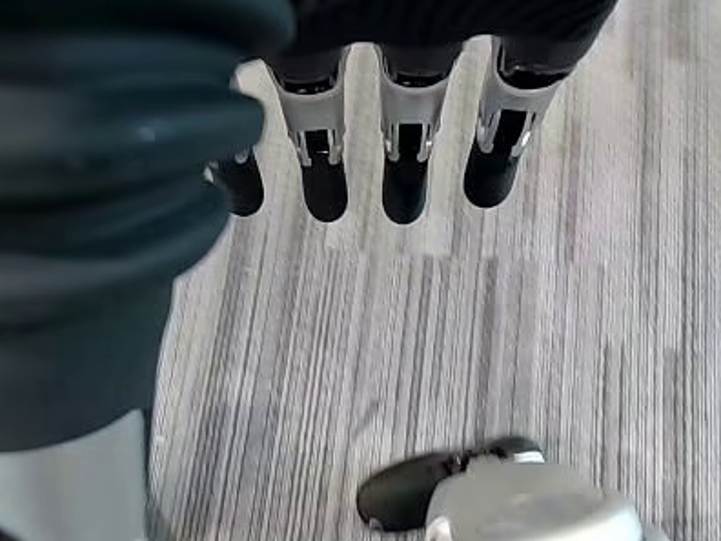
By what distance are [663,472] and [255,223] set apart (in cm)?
45.8

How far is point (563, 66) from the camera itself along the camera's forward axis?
12.3 cm

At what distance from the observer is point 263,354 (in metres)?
0.553

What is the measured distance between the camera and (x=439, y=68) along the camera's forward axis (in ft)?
0.435

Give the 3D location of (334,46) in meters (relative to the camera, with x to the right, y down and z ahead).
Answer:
(-0.004, -0.033, 0.090)

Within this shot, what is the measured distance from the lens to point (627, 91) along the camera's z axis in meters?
0.623

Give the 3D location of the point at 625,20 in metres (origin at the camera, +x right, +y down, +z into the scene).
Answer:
(0.279, -0.259, 0.647)

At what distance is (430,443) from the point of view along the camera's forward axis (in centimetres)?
52.0

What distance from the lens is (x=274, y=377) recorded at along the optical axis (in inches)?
21.46

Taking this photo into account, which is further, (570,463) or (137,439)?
(570,463)

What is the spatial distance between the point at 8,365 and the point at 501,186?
16.4 cm

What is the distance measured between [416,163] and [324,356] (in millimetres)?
390

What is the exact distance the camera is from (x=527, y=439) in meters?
0.522

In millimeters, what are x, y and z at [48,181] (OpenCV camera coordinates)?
(-24, -7, 45)

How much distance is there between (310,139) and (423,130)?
0.032m

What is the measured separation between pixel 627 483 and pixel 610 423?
0.184 ft

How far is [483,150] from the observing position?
176 mm

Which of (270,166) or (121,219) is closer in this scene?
(121,219)

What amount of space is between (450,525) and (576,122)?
0.441 meters

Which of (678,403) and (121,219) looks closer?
(121,219)

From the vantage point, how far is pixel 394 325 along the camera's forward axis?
55.3cm
